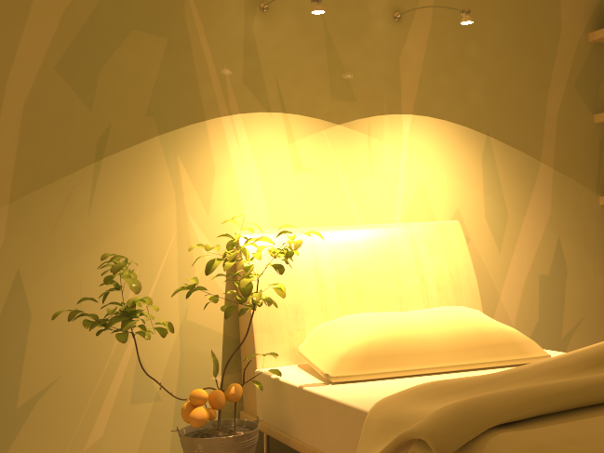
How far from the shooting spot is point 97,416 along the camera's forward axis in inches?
118

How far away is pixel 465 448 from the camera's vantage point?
1.73 meters

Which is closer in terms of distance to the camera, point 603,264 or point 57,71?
point 57,71

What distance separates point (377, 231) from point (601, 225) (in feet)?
4.19

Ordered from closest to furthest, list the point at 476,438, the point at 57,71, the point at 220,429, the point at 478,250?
the point at 476,438 < the point at 220,429 < the point at 57,71 < the point at 478,250

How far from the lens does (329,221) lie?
3396 millimetres

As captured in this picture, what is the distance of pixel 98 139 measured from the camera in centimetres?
303

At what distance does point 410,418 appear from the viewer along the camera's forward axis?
1.98m

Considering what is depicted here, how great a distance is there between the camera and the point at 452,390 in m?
2.14

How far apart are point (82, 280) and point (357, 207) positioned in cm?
115

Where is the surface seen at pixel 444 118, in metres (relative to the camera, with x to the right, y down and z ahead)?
(0.63, -0.48, 3.64)

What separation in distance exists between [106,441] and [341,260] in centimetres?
110

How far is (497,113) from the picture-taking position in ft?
12.3

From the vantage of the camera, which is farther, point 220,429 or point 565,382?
point 220,429

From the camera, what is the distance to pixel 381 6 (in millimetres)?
3526

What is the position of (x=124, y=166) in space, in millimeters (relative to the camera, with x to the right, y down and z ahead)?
(-658, -225, 3068)

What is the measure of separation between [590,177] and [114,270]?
2.51m

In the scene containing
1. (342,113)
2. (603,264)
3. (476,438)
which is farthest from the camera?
(603,264)

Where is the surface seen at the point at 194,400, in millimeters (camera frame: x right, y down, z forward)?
(-337, 544, 2607)

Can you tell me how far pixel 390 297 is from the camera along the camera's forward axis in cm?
330

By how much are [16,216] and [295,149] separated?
43.3 inches

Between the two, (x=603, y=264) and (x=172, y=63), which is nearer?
(x=172, y=63)

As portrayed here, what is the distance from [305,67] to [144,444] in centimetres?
160
